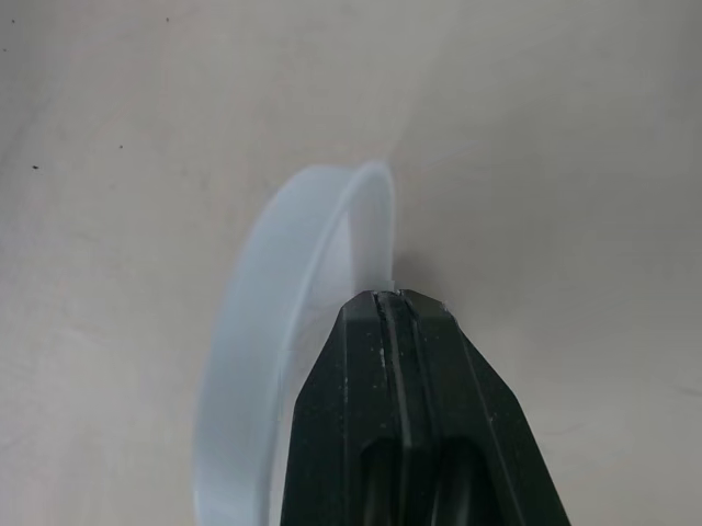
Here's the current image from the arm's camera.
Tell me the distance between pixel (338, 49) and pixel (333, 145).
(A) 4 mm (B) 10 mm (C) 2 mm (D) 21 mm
D
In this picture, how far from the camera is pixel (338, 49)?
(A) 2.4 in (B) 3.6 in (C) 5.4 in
B
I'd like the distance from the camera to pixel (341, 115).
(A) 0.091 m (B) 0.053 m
A
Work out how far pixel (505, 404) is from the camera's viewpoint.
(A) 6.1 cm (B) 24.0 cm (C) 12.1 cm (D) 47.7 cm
A
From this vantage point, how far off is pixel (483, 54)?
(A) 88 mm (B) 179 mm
A
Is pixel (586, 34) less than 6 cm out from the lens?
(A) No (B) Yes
A
